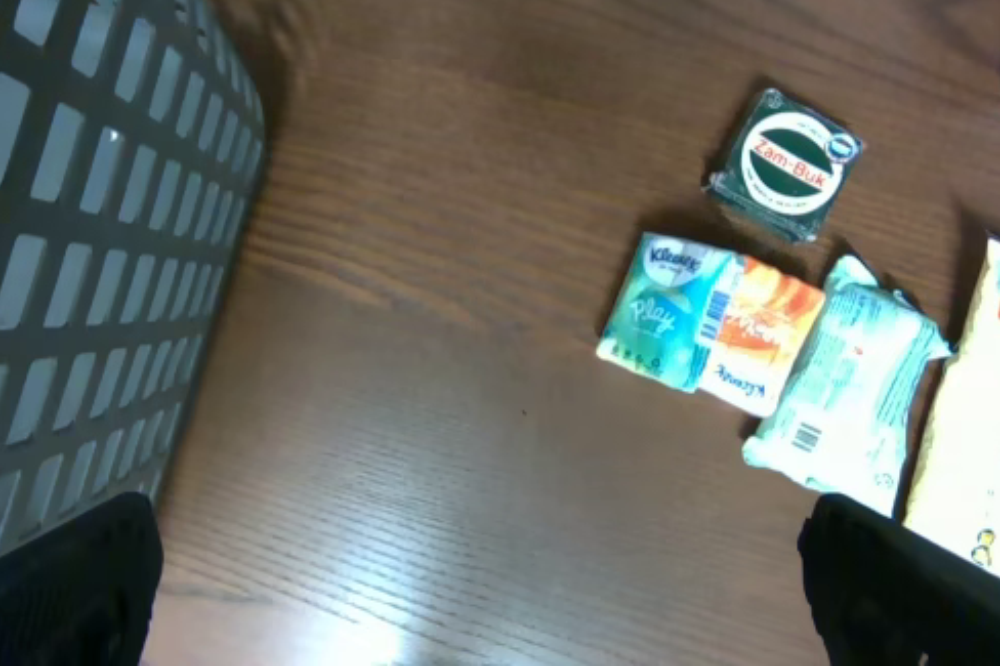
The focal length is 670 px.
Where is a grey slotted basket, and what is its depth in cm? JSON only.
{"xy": [7, 365], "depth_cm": 18.8}
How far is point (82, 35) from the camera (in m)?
0.179
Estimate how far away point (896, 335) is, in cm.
34.6
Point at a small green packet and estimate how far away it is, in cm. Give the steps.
Pixel: (794, 152)
Edge pixels: (756, 218), (816, 113)
Apparent span = sqrt((816 - 756)**2 + (218 - 113)**2) = 121 px
Real span ~ 6.5 cm
Distance = focal length * real span / apparent span = 670 * 6.5 / 121 = 36.0 cm
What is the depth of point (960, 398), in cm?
35.4
